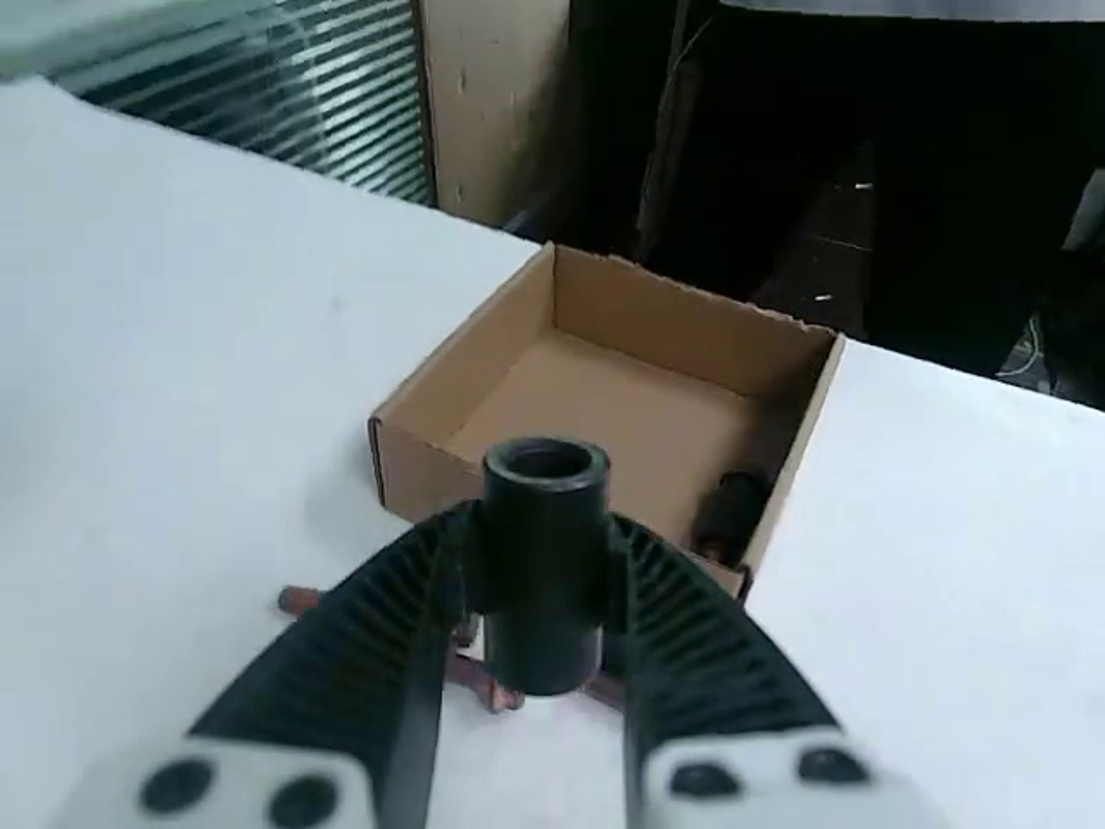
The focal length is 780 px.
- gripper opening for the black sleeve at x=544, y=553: 1.0 inches
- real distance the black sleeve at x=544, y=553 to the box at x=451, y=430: 9.4 inches
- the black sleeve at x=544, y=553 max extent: 1.8 inches
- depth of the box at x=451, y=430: 14.0 inches
